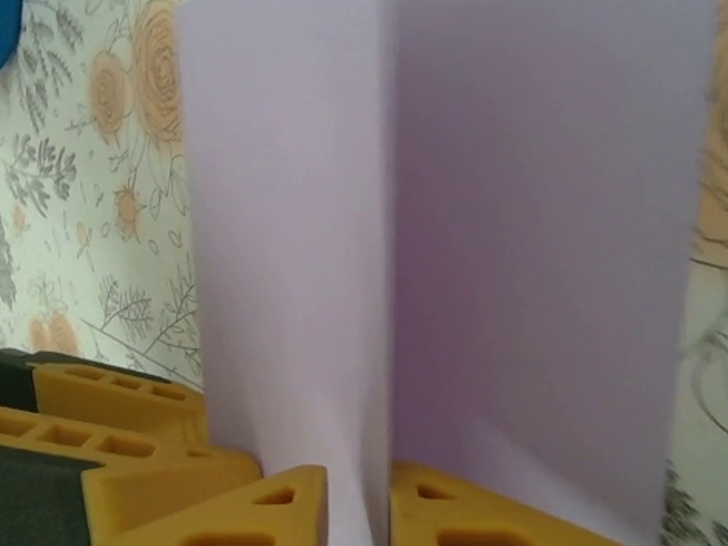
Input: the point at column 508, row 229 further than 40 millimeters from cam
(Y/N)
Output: Y
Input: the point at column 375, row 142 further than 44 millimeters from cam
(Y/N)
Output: Y
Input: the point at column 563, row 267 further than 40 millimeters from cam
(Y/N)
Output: Y
